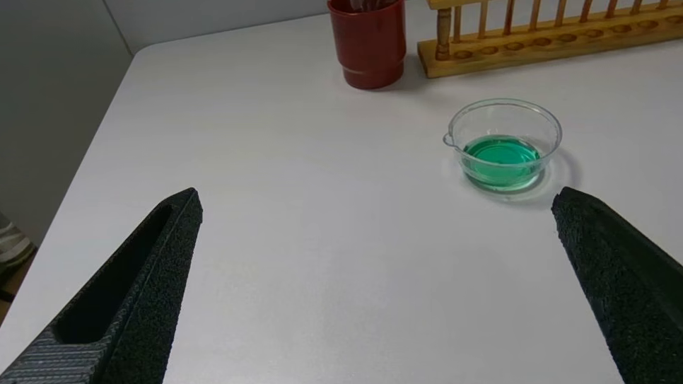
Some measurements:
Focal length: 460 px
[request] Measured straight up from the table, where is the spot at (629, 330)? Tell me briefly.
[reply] Relative to the table, the height of the spot at (629, 330) is 0.192m.
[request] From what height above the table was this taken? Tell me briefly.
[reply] The camera is 0.281m above the table.
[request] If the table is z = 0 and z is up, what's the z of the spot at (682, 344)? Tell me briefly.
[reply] The spot at (682, 344) is 0.204m above the table.
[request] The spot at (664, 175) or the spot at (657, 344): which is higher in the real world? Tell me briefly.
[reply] Of the spot at (664, 175) and the spot at (657, 344), the spot at (657, 344) is higher.
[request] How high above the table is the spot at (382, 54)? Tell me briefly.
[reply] The spot at (382, 54) is 0.036m above the table.
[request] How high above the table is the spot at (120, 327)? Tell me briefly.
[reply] Measured up from the table, the spot at (120, 327) is at 0.216m.
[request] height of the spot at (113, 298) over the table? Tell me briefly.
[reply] The spot at (113, 298) is 0.216m above the table.
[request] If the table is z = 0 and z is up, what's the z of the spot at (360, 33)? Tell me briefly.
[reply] The spot at (360, 33) is 0.061m above the table.
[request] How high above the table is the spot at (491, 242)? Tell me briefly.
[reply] Measured up from the table, the spot at (491, 242) is at 0.000m.
